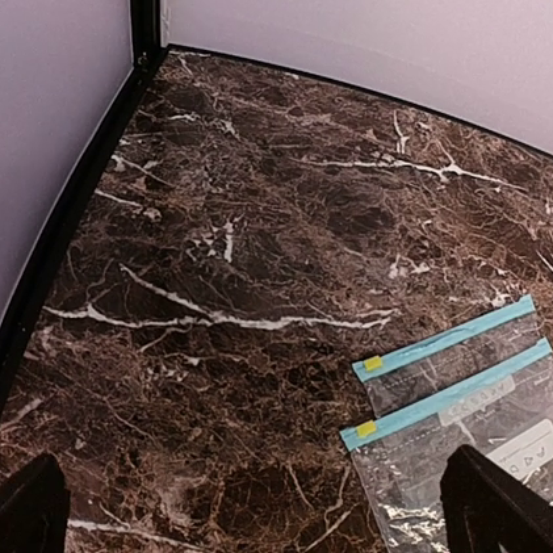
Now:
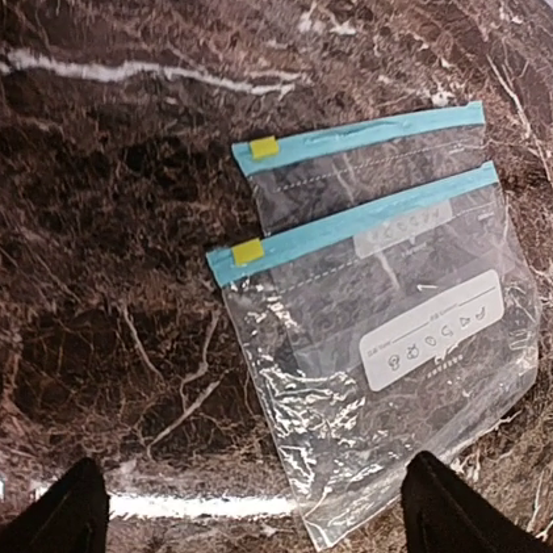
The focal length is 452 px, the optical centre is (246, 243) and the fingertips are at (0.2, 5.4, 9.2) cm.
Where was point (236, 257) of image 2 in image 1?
[359, 433]
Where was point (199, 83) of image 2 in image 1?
[328, 326]
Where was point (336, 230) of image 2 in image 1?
[425, 409]
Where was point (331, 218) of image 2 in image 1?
[421, 402]
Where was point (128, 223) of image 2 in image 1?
[291, 416]
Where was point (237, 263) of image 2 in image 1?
[359, 436]
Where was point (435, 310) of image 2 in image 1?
[503, 455]
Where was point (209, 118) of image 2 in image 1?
[337, 348]
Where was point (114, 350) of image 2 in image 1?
[283, 491]
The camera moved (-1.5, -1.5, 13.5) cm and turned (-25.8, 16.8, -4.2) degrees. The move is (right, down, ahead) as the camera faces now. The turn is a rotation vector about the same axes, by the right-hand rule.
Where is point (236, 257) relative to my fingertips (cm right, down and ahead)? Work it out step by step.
Match in image 1: (359, 433)
Lens distortion: too large to triangulate
Depth ≈ 21.6 cm
Right of the camera = (x − centre x) × depth / focal length = (236 − 246) × 21.6 / 452 = -0.5 cm
Down from the camera = (y − centre y) × depth / focal length = (257 − 243) × 21.6 / 452 = 0.7 cm
From the fingertips = (right, down, depth) − fingertips = (-0.5, 0.7, 21.6) − (0.2, 5.4, 9.2) = (-0.7, -4.7, 12.4) cm
Between the fingers? no
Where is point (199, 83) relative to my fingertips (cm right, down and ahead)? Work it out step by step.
Match in image 1: (328, 326)
Lens distortion: too large to triangulate
Depth ≈ 21.6 cm
Right of the camera ≈ -2.4 cm
Down from the camera ≈ -8.0 cm
From the fingertips = (right, down, depth) − fingertips = (-2.4, -8.0, 21.6) − (0.2, 5.4, 9.2) = (-2.6, -13.4, 12.4) cm
Between the fingers? no
